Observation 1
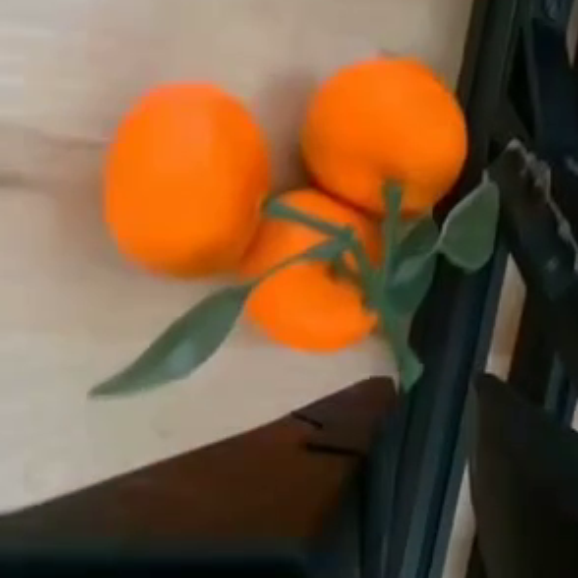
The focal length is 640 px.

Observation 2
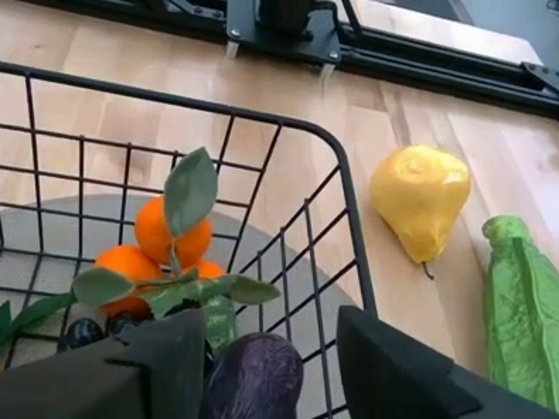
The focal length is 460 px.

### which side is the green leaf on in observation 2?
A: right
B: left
B

